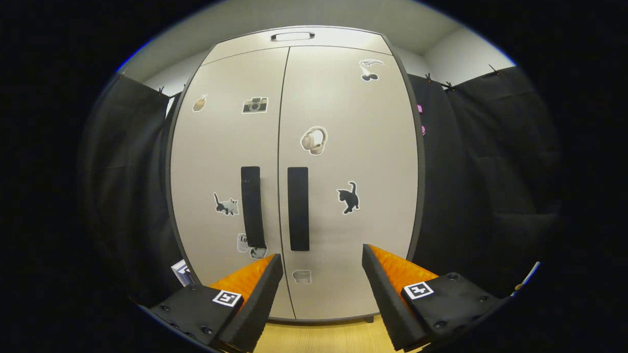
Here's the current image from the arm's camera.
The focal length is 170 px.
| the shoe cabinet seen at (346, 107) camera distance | 27 centimeters. |
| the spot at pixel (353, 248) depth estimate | 28 centimeters. |
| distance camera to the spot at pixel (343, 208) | 28 centimeters. |
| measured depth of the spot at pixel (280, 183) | 27 centimeters. |
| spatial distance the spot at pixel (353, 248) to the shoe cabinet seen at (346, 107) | 30 centimeters. |
